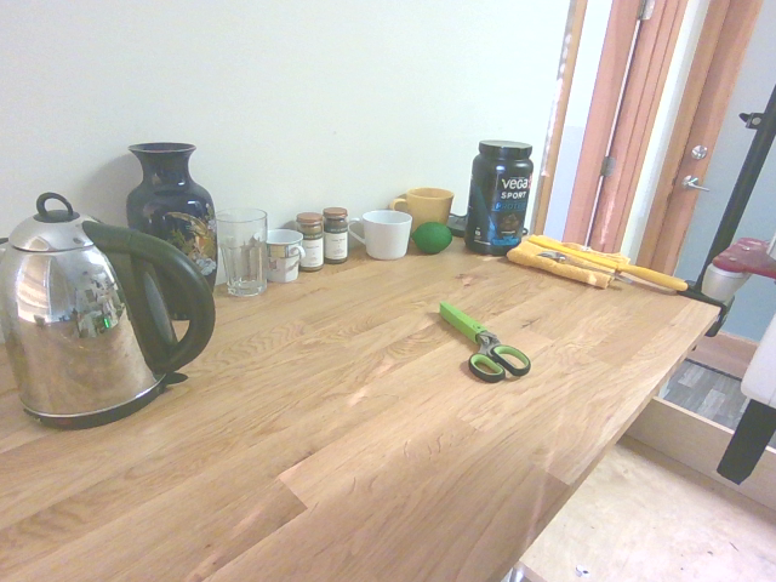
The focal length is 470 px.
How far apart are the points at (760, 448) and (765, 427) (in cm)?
2.1
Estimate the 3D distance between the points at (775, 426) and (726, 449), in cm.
4.6
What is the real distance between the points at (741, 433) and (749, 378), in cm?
8.1
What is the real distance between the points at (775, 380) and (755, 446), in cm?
9.2
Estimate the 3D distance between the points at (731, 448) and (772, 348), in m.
0.120
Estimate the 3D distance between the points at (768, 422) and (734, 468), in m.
0.058
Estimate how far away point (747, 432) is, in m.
0.363
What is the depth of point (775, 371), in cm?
30.4
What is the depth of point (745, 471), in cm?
37.7
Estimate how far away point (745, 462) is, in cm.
37.4
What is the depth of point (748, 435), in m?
0.364
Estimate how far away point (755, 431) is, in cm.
35.8
